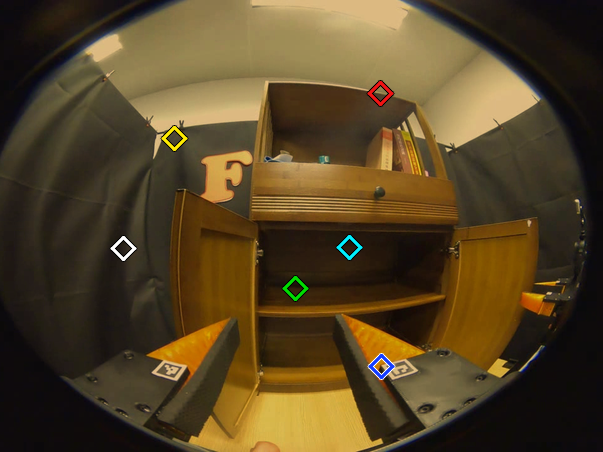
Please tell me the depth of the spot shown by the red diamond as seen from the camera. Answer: approx. 588 millimeters
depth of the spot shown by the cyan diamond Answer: approx. 770 millimeters
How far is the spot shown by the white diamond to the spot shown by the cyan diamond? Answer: approx. 964 millimeters
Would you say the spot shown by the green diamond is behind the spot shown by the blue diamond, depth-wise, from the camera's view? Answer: yes
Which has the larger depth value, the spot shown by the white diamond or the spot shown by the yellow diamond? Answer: the spot shown by the yellow diamond
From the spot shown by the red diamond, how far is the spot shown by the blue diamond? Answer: approx. 896 millimeters
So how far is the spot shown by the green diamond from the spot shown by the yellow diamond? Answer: approx. 1193 millimeters
